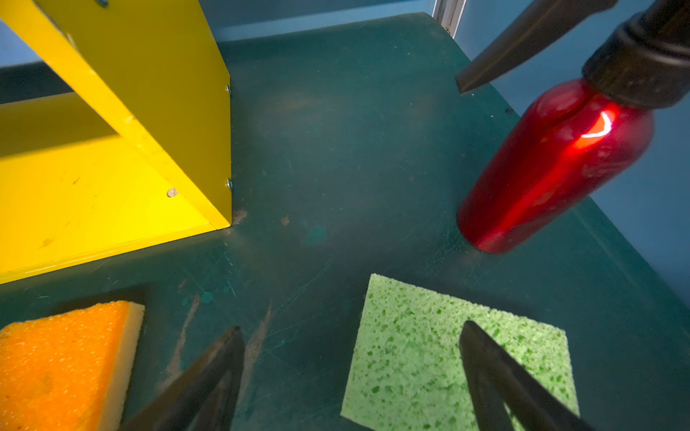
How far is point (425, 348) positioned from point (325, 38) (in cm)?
36.6

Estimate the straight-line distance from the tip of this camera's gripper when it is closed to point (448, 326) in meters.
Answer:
0.082

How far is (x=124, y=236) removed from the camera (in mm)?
183

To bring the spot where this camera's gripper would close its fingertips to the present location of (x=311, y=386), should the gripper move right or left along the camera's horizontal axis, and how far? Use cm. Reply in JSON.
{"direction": "left", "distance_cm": 2.0}

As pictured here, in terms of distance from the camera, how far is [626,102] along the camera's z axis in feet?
0.304

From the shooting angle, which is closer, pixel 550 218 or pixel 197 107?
pixel 550 218

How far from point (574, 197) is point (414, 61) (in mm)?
255

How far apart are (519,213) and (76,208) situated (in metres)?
0.324

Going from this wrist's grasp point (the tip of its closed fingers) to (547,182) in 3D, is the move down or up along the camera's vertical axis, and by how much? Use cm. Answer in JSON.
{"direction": "up", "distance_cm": 5.7}

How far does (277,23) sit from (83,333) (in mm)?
376

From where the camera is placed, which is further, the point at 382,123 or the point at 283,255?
the point at 382,123

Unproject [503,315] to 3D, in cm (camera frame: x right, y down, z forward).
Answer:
(9.4, 6.7, 14.6)

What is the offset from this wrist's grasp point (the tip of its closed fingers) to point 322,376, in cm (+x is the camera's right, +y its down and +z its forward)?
(-1.4, 5.3, 5.4)

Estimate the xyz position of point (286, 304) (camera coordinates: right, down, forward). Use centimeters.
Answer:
(-4.2, 7.0, 16.9)

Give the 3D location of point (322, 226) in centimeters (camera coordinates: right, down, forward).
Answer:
(-2.1, 2.2, 19.9)

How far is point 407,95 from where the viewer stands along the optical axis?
0.925ft

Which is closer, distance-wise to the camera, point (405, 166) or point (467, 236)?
point (467, 236)

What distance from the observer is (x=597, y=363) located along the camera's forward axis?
151mm

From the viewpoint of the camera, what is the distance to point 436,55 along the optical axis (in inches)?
12.74

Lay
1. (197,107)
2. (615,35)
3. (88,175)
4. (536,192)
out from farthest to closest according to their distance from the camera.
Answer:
(88,175) > (197,107) > (536,192) > (615,35)

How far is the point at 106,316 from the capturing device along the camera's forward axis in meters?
0.145

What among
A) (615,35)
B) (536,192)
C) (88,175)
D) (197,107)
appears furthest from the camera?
(88,175)

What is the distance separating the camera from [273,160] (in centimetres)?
23.2

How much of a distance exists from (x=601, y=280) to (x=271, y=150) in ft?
0.935

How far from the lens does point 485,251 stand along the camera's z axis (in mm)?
184

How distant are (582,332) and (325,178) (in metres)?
0.211

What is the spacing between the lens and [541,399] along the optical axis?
6.0 centimetres
